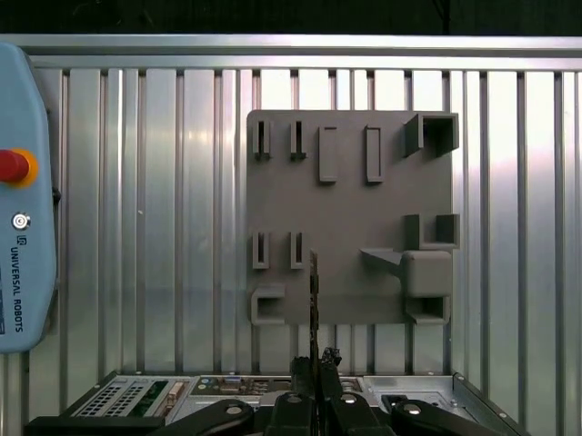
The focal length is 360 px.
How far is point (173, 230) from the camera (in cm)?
36.9
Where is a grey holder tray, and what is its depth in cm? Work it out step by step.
Position in the image: (346, 185)
Endpoints: (352, 112), (352, 323)
Apparent span = 323 - 112 = 211 px
Real span ≈ 21.5 cm
Distance from the camera = focal length · real span / apparent span = 360 · 21.5 / 211 = 36.7 cm
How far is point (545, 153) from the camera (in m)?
0.37
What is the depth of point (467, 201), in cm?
37.1
